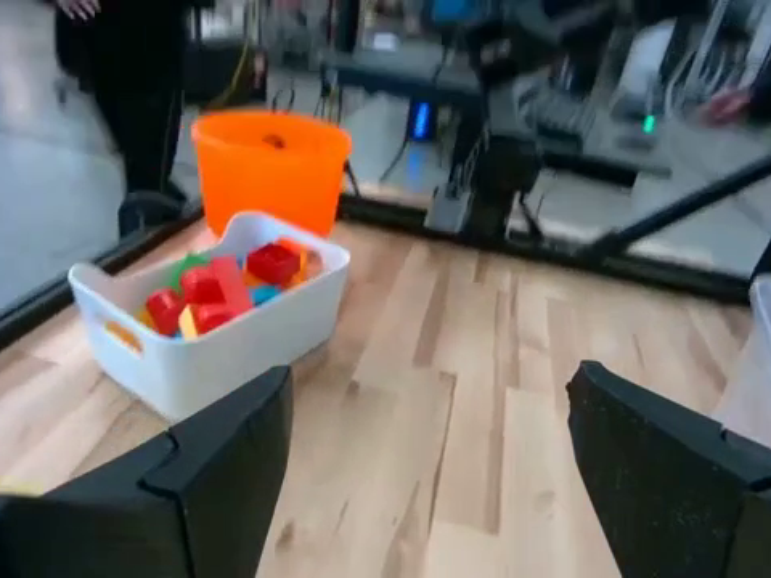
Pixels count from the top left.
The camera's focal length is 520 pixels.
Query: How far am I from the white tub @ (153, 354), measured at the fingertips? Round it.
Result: Approx. 0.28 metres.
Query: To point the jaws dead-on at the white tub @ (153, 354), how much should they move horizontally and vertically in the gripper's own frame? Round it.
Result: 0.16 metres left, 0.10 metres down.
